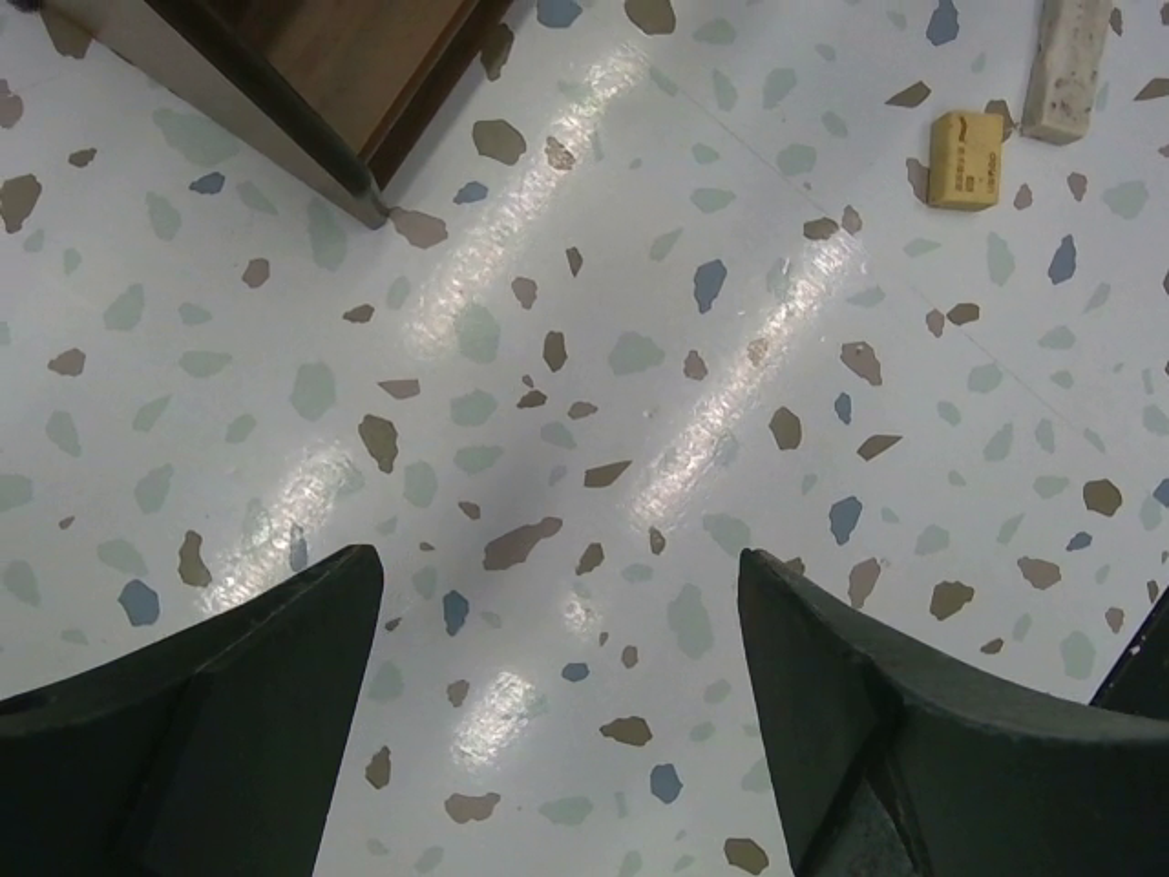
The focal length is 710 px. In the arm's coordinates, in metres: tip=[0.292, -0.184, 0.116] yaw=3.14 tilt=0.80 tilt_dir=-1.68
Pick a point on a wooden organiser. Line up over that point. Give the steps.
Wooden organiser: pixel (331, 86)
Spot straight below the gripper: (535, 499)
Offset right in the picture ≈ -0.057 m
Offset up in the picture ≈ 0.120 m
Picture right, in the arm's axes = (cos(yaw), sin(yaw)) = (cos(3.14), sin(3.14)) = (-1.000, 0.002)
Picture up, in the arm's axes = (-sin(yaw), cos(yaw)) = (-0.002, -1.000)
Move = offset right * picture right + offset up * picture up = -0.057 * (-1.000, 0.002) + 0.120 * (-0.002, -1.000) = (0.057, -0.120) m
Goal = tip + move = (0.292, -0.184) + (0.057, -0.120) = (0.349, -0.304) m
Length of the move = sqrt(0.057^2 + (-0.120)^2) = 0.133 m
Lined up to begin with (within 0.02 m)? 0.133 >= 0.02, so no
